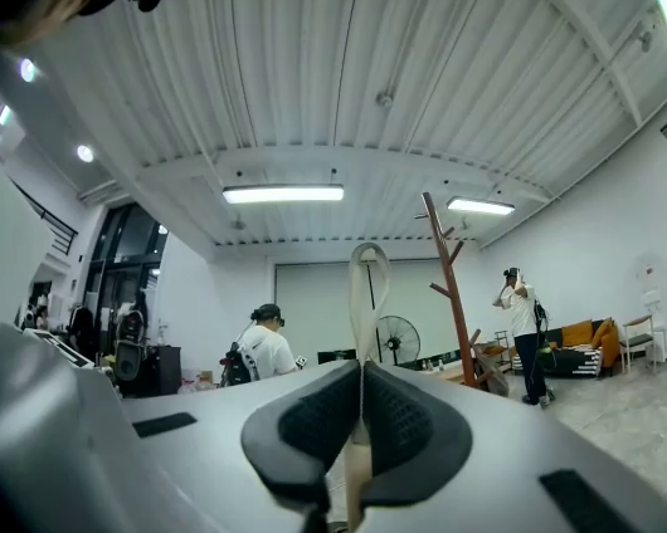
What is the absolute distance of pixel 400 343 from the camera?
110.79 inches

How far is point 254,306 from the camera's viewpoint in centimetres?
378.3

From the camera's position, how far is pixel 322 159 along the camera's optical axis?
1940 mm

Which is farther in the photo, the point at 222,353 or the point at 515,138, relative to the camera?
the point at 222,353

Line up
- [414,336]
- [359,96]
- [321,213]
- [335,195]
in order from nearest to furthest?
[359,96]
[335,195]
[414,336]
[321,213]

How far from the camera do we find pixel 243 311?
12.287 ft

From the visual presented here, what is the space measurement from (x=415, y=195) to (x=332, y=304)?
2684 mm

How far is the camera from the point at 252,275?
3.959m

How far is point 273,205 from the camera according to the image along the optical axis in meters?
2.885

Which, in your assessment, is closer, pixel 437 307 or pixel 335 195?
pixel 335 195

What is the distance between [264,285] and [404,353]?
2981 millimetres

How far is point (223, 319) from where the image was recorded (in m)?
3.672

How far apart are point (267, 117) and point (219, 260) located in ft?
10.996

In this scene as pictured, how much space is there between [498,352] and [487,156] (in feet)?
13.351

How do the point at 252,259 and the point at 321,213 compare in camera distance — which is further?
the point at 252,259

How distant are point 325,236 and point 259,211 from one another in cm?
141.8

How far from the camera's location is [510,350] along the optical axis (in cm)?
304.2

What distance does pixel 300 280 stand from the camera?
4125mm

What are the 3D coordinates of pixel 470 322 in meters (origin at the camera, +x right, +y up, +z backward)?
(3.160, -1.335, -3.661)

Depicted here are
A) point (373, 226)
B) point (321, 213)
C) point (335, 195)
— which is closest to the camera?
point (335, 195)

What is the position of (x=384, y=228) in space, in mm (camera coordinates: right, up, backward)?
(1024, 785, -3706)

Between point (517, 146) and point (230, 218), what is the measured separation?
14.907 ft

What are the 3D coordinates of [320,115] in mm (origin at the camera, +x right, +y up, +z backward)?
(-169, 1478, -1581)
